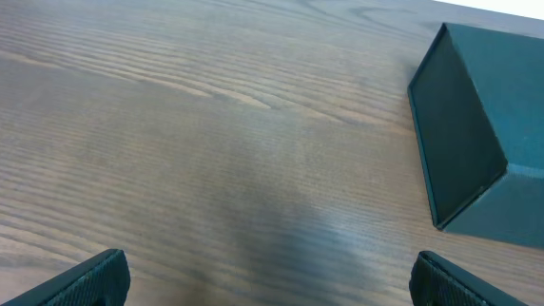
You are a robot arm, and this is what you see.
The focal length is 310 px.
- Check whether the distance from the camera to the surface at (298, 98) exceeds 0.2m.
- Yes.
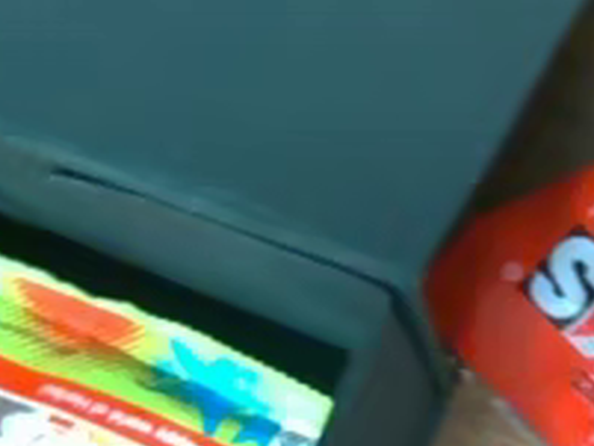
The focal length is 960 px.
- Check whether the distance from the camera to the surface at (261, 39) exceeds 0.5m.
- No.
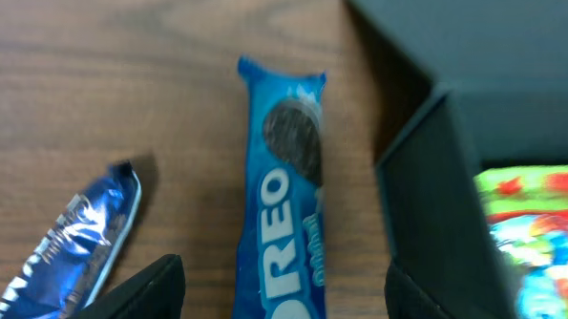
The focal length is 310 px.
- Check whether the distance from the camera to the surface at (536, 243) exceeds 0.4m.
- No.
